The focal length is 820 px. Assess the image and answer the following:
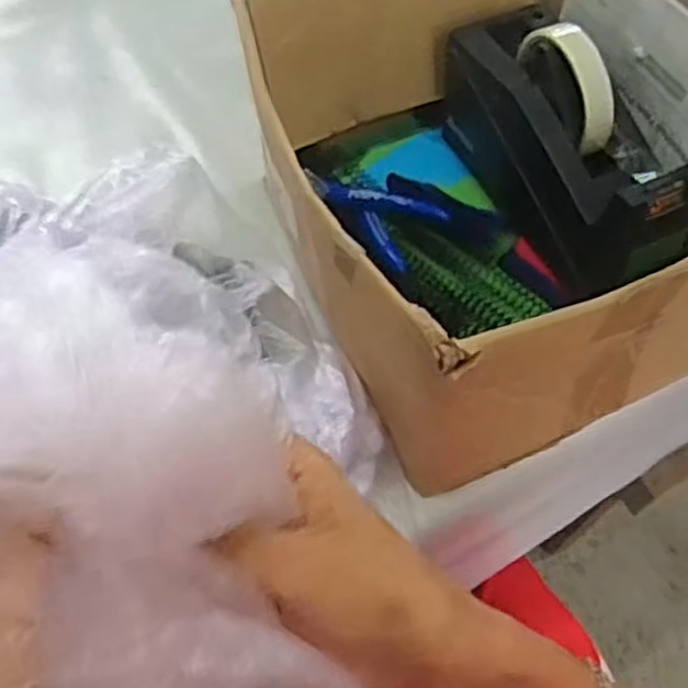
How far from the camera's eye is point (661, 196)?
0.464 metres

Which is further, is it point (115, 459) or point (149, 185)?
point (149, 185)

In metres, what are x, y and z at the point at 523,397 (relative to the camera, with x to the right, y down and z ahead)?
(0.097, 0.029, 0.437)

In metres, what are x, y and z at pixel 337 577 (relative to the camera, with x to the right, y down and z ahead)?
(-0.002, 0.079, 0.278)

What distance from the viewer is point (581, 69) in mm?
492

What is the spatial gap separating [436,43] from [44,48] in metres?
0.355

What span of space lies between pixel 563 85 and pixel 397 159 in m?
0.148

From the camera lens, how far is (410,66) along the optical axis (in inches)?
22.90

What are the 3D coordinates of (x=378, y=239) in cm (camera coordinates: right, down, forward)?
(2.2, -6.6, 52.5)

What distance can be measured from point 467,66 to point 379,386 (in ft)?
0.748

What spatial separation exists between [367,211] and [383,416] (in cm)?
14.3

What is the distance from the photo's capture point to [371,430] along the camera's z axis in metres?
0.459

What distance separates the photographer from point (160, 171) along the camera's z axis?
1.564ft

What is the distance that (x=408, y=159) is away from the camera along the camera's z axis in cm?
61.1

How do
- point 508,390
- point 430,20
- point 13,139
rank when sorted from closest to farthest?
point 508,390
point 430,20
point 13,139

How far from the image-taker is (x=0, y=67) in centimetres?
70.6

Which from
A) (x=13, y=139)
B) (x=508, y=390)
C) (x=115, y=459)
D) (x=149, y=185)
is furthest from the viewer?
(x=13, y=139)

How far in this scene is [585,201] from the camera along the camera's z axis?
1.639 ft

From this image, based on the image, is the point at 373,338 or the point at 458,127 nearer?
the point at 373,338

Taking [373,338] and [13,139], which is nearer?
[373,338]

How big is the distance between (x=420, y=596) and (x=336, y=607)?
0.029 metres

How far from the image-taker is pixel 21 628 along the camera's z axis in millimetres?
241

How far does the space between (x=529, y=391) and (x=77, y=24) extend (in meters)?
0.554
